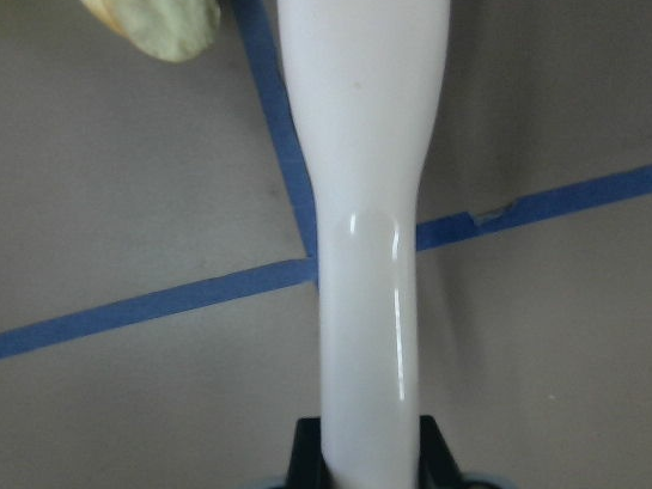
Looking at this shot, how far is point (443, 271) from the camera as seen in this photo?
0.656 ft

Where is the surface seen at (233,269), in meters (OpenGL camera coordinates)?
(-0.033, -0.009, -0.202)

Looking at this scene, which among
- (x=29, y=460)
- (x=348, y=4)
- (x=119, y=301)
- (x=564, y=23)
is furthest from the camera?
(x=29, y=460)

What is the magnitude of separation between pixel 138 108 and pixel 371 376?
12.3 centimetres

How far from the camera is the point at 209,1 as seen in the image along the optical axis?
0.532 ft

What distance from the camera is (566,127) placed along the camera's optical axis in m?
0.185

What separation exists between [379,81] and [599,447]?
0.183 metres

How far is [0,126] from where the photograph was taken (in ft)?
0.623

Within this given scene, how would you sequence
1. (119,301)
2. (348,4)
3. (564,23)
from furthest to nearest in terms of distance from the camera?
(119,301)
(564,23)
(348,4)

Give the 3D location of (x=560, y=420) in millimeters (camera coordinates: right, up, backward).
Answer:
(91, -69, -216)

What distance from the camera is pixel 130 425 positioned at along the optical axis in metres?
0.222

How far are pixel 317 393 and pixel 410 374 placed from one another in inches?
3.87

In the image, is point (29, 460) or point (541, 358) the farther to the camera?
point (29, 460)

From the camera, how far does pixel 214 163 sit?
0.191m

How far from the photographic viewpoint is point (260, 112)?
186mm

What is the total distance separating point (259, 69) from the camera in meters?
0.182

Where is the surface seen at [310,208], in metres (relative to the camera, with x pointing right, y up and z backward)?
(-0.005, 0.013, -0.195)

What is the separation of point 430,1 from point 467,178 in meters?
0.084

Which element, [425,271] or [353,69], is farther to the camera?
[425,271]

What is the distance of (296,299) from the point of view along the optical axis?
204mm

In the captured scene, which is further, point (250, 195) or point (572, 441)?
point (572, 441)

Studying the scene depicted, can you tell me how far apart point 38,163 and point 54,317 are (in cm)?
5.9

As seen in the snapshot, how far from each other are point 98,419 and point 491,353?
0.514ft
